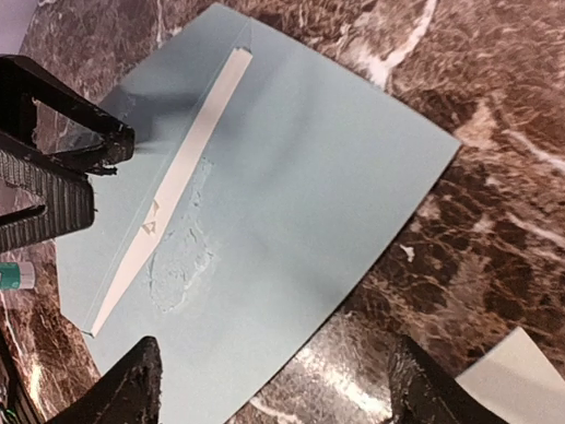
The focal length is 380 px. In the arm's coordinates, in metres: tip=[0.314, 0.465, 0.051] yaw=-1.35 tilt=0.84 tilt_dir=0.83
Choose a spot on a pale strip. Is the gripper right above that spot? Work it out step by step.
Pale strip: pixel (178, 176)
Spot straight below the gripper: (328, 332)
Offset right in the picture ≈ -0.074 m
Offset up in the picture ≈ 0.063 m
Picture right, in the arm's axes = (cos(yaw), sin(yaw)) = (cos(-1.35), sin(-1.35)) = (0.219, -0.976)
Picture up, in the arm's axes = (-sin(yaw), cos(yaw)) = (0.976, 0.219)
Move = offset right × picture right + offset up × picture up = -0.074 × (0.219, -0.976) + 0.063 × (0.976, 0.219) = (0.045, 0.086) m
New position = tip + move = (0.314, 0.465) + (0.045, 0.086) = (0.359, 0.551) m
Distance to move = √(0.045² + 0.086²) = 0.097 m
Lined up (within 0.02 m)? 0.097 ≥ 0.02, so no
